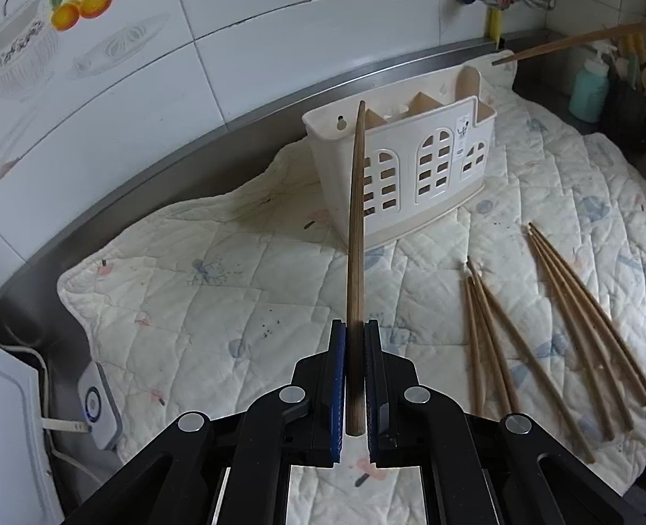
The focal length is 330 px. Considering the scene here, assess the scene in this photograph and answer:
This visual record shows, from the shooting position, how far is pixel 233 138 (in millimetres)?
339

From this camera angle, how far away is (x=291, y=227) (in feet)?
1.251

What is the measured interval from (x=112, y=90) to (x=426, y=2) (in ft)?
1.333

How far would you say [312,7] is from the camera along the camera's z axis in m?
0.284

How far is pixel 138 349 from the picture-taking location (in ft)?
1.072

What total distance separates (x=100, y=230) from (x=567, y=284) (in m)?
0.518

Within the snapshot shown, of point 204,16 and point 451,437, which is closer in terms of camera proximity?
point 451,437

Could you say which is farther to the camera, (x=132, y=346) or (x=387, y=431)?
(x=132, y=346)

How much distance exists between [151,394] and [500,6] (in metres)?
0.637

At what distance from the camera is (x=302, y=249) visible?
1.186ft

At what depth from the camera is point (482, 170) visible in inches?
13.35

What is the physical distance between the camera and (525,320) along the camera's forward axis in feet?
0.856

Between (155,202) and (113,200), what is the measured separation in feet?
0.173

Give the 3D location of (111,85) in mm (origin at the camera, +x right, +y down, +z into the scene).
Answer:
(-221, -172, 245)

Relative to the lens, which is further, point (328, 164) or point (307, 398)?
point (328, 164)

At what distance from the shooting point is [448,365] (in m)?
0.258

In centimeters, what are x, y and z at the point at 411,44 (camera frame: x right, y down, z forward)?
(11.8, -30.5, 37.3)
